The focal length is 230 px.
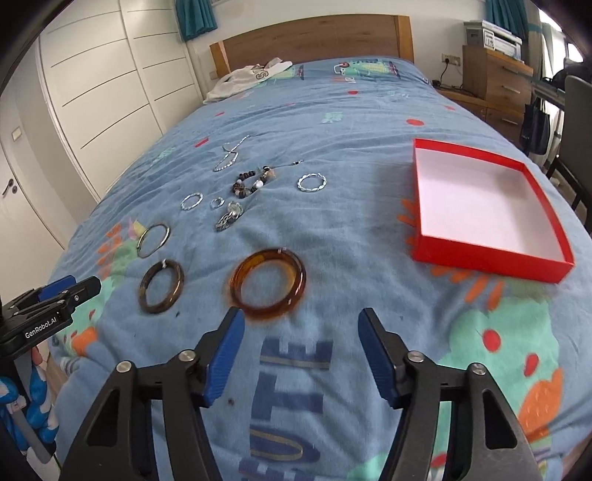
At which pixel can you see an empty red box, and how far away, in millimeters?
[481, 201], 229 millimeters

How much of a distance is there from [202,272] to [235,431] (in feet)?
0.57

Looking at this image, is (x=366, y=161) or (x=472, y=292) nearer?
(x=472, y=292)

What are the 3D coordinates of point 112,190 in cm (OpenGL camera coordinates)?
(-68.0, 22.2, -59.1)

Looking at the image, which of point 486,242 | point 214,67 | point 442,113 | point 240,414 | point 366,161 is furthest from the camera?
point 214,67

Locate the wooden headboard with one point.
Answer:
(315, 37)

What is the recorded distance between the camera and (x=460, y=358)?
13.3cm

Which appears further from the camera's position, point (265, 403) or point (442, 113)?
point (442, 113)

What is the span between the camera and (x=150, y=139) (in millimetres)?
1160

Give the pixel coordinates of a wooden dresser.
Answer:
(496, 81)

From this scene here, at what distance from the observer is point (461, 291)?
169 millimetres

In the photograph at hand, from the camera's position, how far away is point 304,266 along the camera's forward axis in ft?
0.72

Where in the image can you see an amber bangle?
(268,283)

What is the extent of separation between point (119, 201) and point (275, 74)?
1215 millimetres

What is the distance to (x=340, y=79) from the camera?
914 millimetres

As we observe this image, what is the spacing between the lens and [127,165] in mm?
1010

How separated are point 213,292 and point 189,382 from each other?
0.17m

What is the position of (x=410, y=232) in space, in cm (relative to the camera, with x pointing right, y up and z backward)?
(11.5, 2.1, -22.0)

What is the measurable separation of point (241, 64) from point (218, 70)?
22.3cm

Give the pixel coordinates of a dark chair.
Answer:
[577,110]

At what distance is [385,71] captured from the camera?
91.9 centimetres

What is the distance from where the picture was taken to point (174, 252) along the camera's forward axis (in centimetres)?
27.9

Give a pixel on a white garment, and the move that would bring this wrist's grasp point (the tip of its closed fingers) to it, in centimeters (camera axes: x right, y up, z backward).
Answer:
(251, 77), offset (-31.1, 113.3, -97.0)
